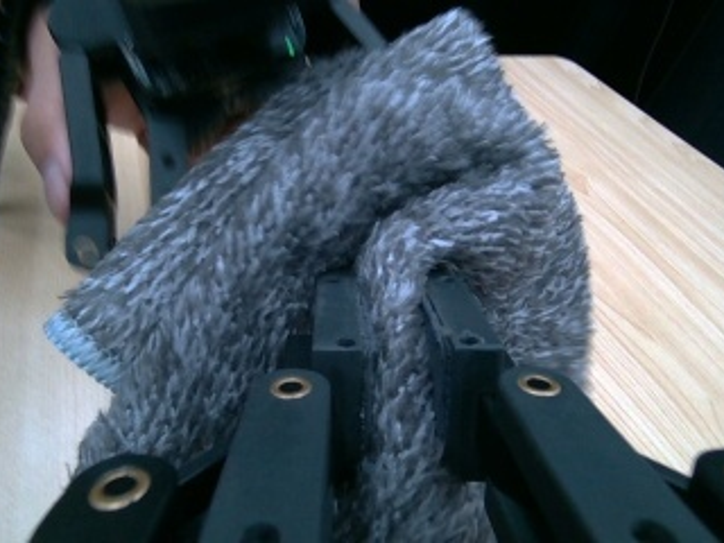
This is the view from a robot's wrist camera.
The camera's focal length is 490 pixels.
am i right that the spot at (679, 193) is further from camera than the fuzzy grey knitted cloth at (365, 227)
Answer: Yes.
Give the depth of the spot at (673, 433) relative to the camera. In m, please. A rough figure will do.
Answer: 0.26 m.
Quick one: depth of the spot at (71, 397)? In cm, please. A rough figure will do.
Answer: 21 cm.
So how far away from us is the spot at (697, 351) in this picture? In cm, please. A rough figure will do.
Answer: 30 cm.
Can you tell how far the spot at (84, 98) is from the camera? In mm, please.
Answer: 121 mm.
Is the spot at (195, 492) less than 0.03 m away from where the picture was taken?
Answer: No.
